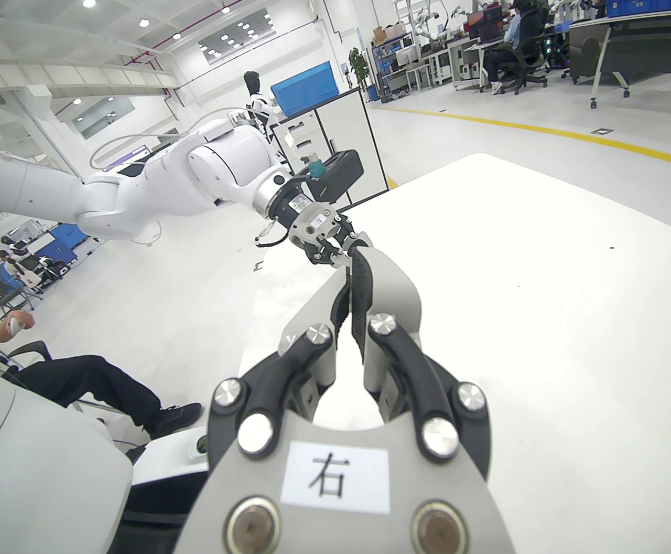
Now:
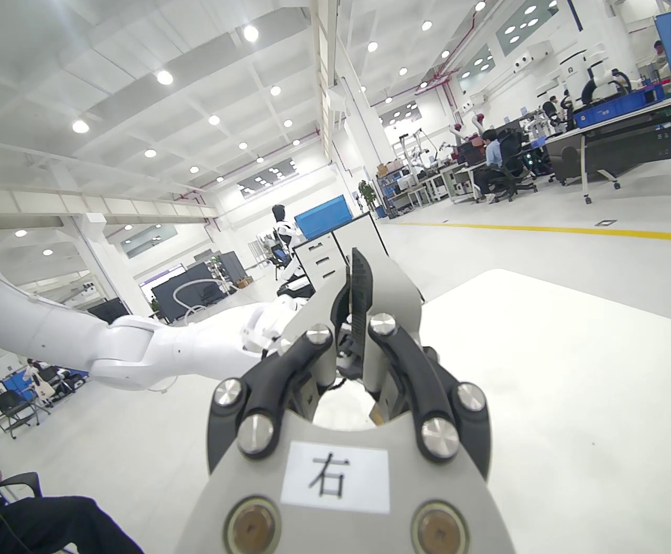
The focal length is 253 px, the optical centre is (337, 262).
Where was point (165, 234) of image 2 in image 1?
[121, 109]
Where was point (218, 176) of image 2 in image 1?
[175, 32]
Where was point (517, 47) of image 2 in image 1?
out of view
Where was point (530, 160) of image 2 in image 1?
[549, 48]
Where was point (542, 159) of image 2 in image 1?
[562, 49]
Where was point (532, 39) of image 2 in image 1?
out of view
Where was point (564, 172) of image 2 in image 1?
[580, 68]
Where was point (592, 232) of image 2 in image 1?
[587, 139]
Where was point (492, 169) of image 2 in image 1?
[507, 49]
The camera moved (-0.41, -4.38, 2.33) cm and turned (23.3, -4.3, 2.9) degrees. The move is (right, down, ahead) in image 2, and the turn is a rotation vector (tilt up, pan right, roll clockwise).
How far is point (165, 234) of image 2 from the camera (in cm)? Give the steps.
Same point in image 1: (121, 109)
Lens distortion: too large to triangulate
Depth ~ 661.6 cm
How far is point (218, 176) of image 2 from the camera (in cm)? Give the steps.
Same point in image 1: (175, 32)
Lens distortion: too large to triangulate
Depth ~ 695.9 cm
